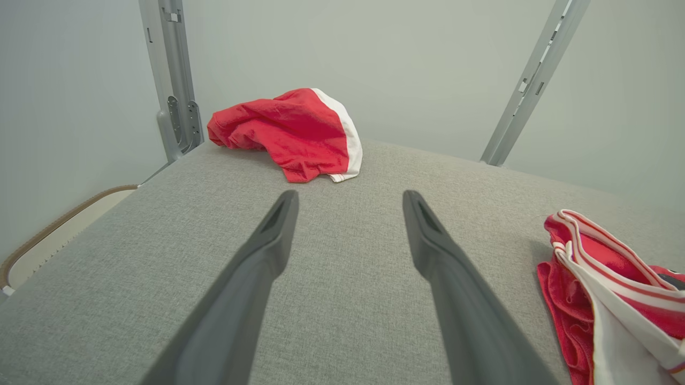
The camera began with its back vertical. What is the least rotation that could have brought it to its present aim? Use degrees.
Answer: 41
